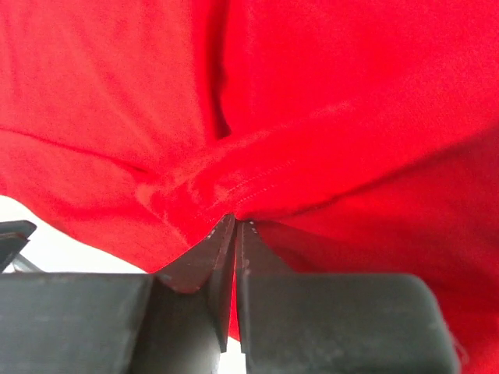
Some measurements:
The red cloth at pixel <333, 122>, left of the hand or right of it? Right
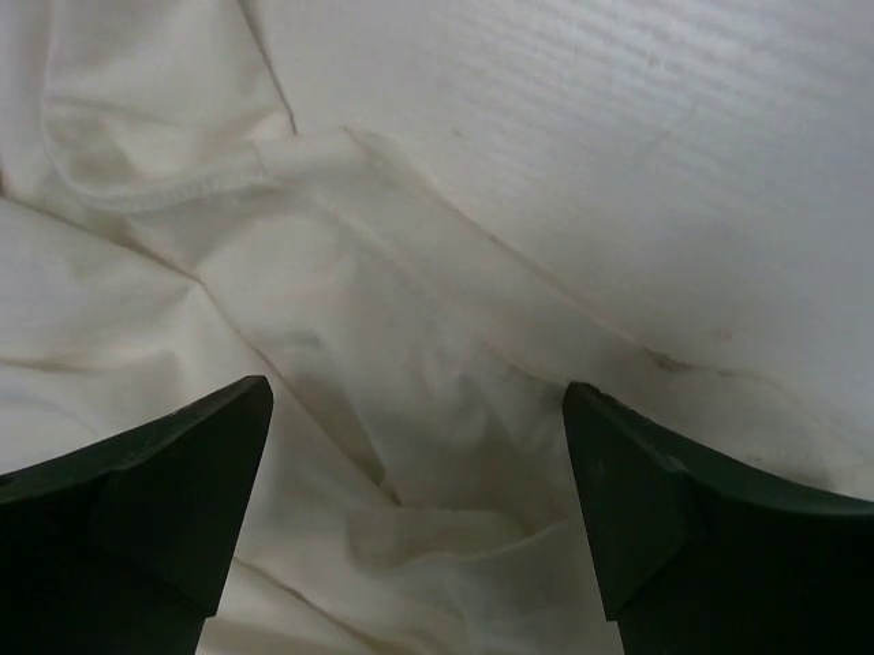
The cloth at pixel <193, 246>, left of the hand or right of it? Left
